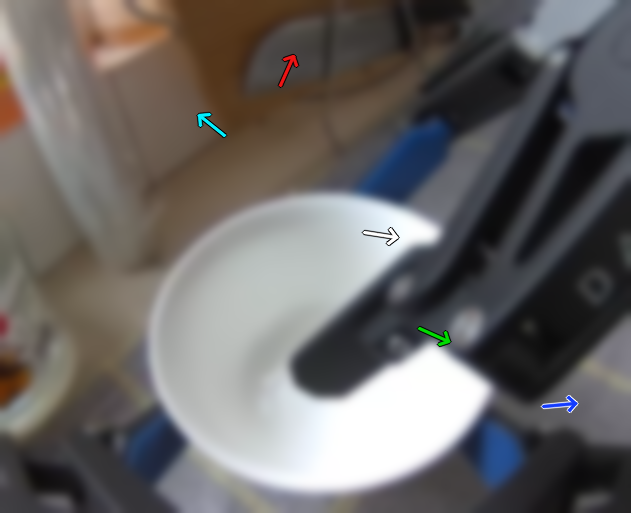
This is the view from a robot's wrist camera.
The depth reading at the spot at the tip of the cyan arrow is 39 cm.
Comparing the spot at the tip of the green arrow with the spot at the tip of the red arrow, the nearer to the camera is the spot at the tip of the green arrow.
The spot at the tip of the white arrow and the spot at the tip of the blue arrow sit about 13 cm from each other.
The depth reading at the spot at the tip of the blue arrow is 20 cm.
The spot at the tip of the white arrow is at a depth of 17 cm.
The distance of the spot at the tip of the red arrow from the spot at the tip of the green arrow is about 30 cm.
